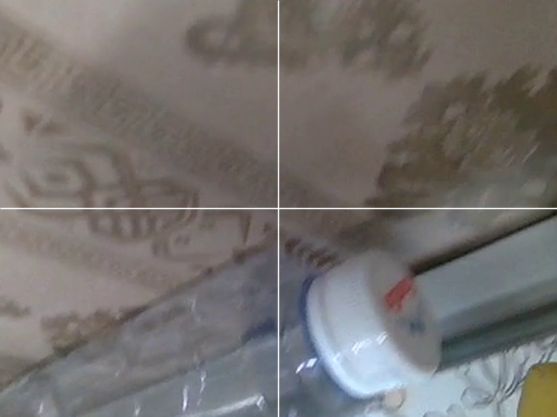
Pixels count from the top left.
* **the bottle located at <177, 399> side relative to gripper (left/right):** left
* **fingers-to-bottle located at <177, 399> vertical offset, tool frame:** 2.3 inches down
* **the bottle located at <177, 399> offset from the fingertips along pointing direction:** 2.2 inches
